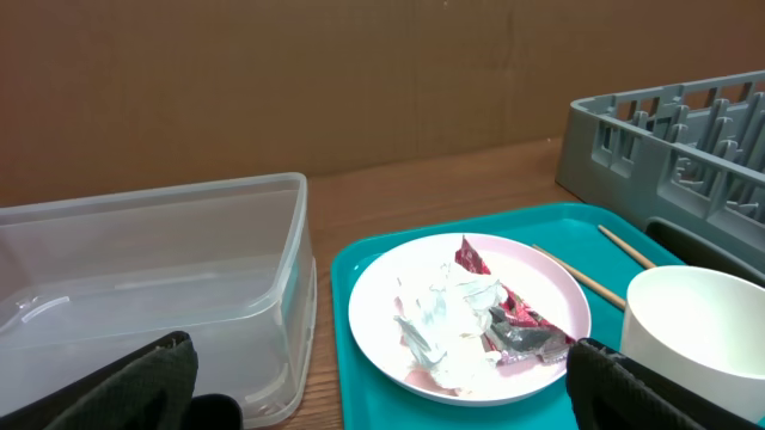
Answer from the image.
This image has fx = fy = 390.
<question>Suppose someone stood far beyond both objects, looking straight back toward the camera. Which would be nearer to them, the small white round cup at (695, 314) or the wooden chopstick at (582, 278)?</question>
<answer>the wooden chopstick</answer>
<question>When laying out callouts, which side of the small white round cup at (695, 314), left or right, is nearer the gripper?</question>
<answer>left</answer>
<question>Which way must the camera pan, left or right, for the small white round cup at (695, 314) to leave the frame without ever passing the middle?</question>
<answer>left</answer>
